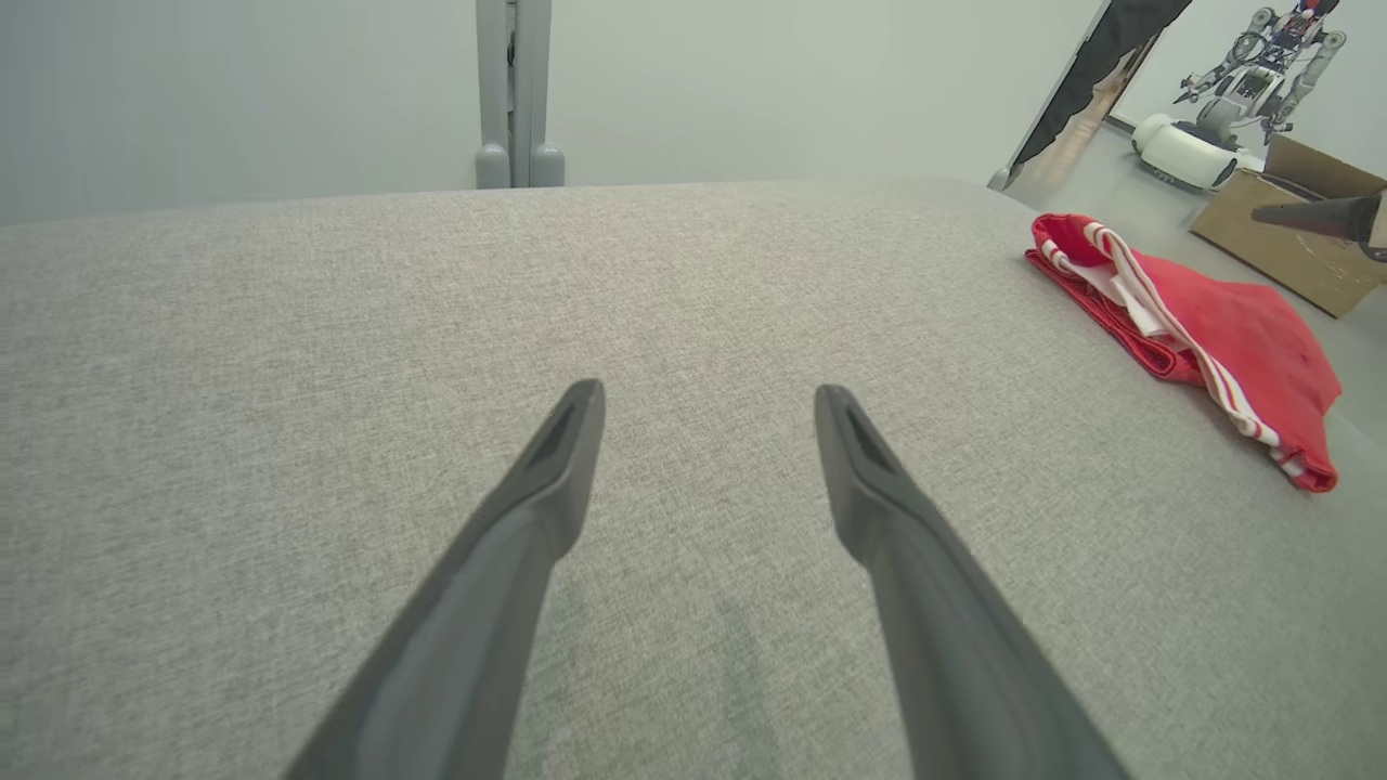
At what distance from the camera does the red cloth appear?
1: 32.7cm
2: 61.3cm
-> 1
